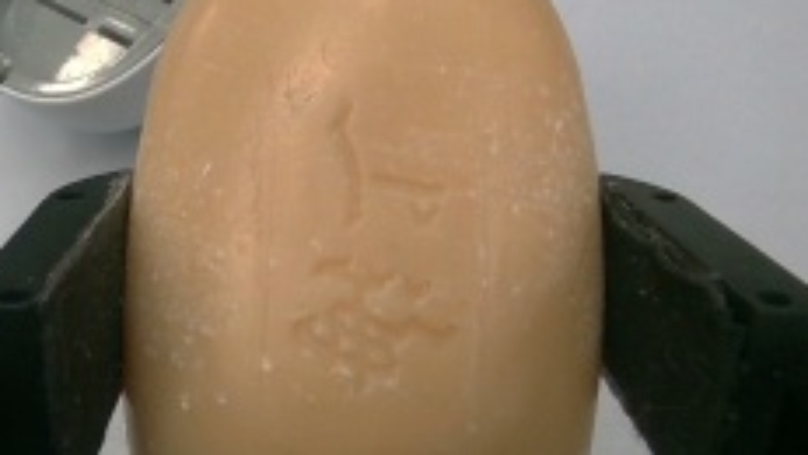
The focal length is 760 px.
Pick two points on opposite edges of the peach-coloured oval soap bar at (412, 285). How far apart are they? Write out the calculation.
True span ~ 5.4 cm
Opposite edges: (127, 285), (599, 285)
Apparent span = 599 - 127 = 472 px
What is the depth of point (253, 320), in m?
0.08
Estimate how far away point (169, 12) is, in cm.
19.7
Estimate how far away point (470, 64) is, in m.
0.08
